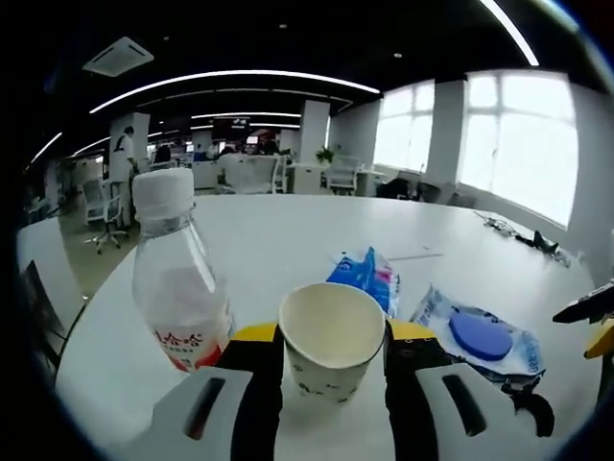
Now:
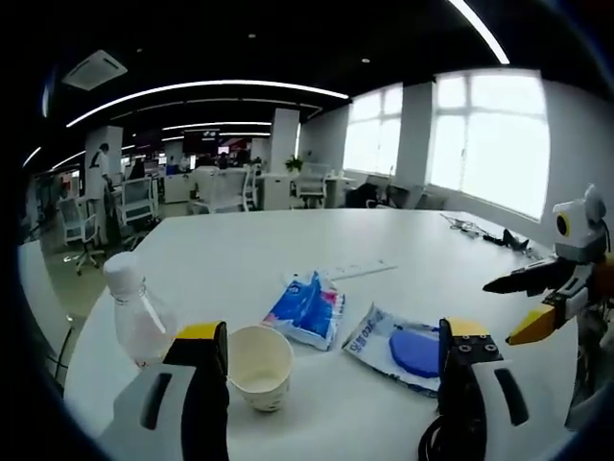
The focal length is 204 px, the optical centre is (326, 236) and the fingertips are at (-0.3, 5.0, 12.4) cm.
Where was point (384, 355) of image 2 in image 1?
[446, 336]
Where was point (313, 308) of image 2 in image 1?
[370, 285]
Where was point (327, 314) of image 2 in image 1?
[384, 292]
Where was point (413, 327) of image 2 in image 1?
[468, 310]
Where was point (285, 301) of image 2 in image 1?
[337, 276]
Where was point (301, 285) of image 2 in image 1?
[353, 262]
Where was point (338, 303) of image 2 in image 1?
[393, 282]
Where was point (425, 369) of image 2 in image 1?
[487, 351]
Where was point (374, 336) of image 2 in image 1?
[435, 317]
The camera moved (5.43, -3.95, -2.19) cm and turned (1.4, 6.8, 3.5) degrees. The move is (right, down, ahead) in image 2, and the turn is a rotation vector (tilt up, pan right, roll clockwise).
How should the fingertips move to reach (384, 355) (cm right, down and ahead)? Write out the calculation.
Same point in image 1: (446, 336)
Lens distortion: too large to triangulate
Estimated depth ≈ 23.1 cm
Right of the camera ≈ 7.7 cm
Down from the camera ≈ 15.9 cm
From the fingertips = (right, down, depth) - fingertips = (7.7, 15.9, 23.1) - (-0.3, 5.0, 12.4) = (8.0, 10.9, 10.7) cm
If I closed now, would that point be between the fingertips? no
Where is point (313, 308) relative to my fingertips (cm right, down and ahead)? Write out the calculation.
Same point in image 1: (370, 285)
Lens distortion: too large to triangulate
Estimated depth ≈ 29.8 cm
Right of the camera ≈ -2.1 cm
Down from the camera ≈ 11.0 cm
From the fingertips = (right, down, depth) - fingertips = (-2.1, 11.0, 29.8) - (-0.3, 5.0, 12.4) = (-1.8, 6.0, 17.4) cm
If I closed now, would that point be between the fingertips? no
